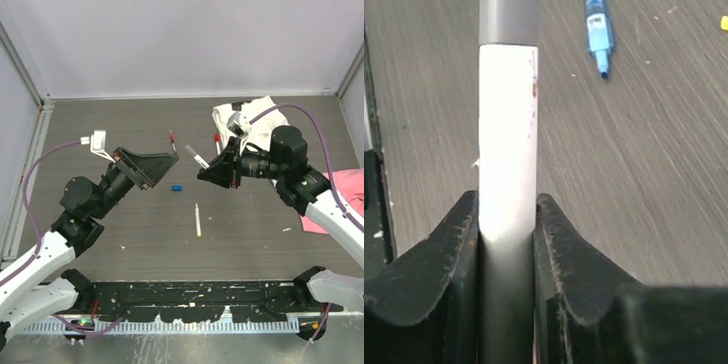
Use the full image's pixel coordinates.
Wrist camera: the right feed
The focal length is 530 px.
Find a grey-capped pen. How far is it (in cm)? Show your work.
Position in the image: (506, 72)
Opposite edges: (479, 158), (536, 158)
Apparent size = 536 - 479 = 57 px
True size ≈ 1.2 cm
Distance = focal length * true size / apparent size = 530 * 1.2 / 57 = 11.2 cm
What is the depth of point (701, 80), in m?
0.480
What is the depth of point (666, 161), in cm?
45.1
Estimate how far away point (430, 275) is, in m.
0.088
